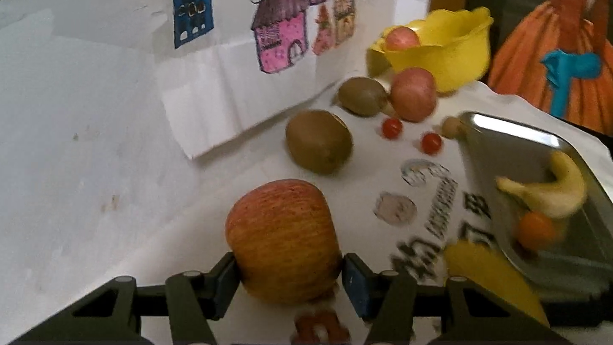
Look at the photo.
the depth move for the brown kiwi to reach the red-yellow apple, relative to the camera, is closer
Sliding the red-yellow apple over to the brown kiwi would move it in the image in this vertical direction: up.
